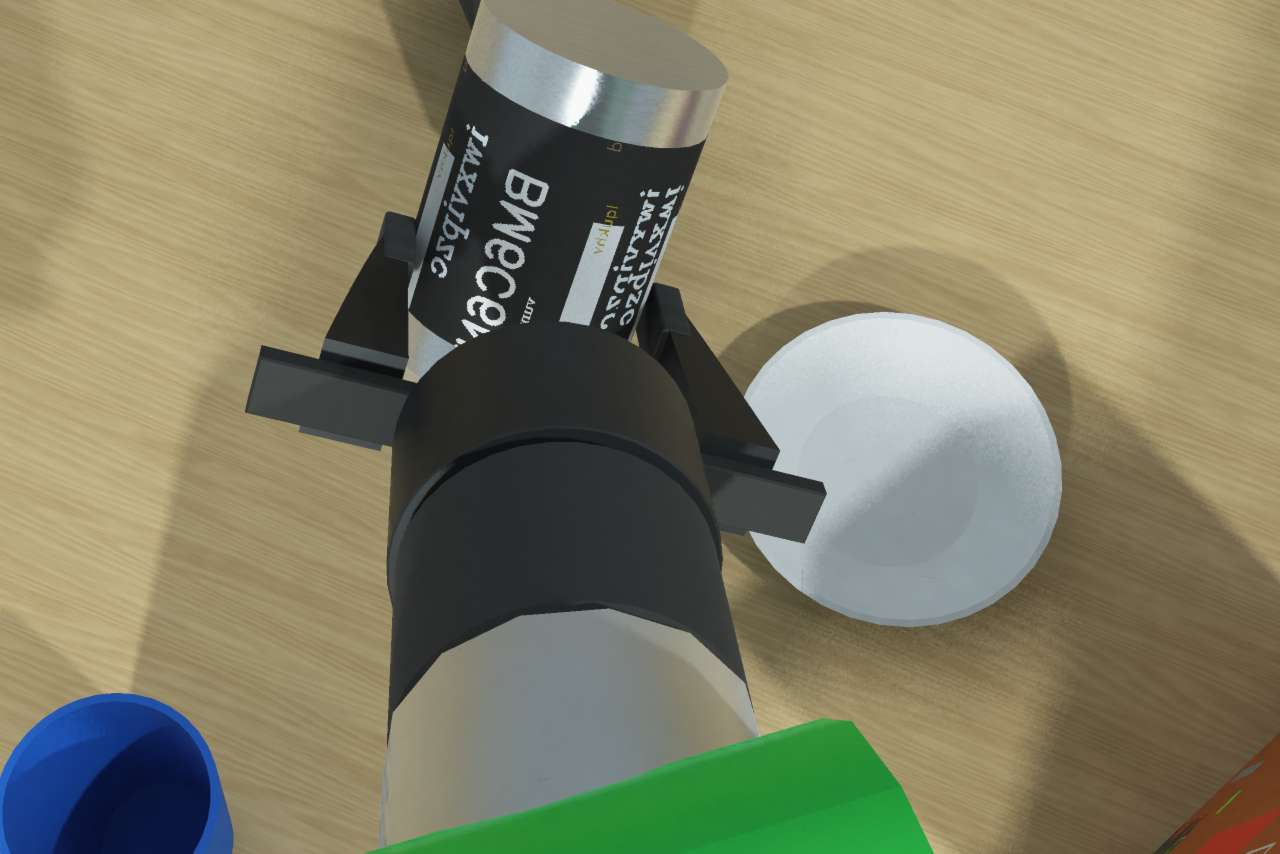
From the viewpoint of this photo, pixel x=945, y=507 is 75.6cm away.
The range from the camera to pixel x=816, y=426 is 76.7cm.
The 3D distance between pixel x=848, y=479 and pixel x=945, y=507 comes to 4.3cm.
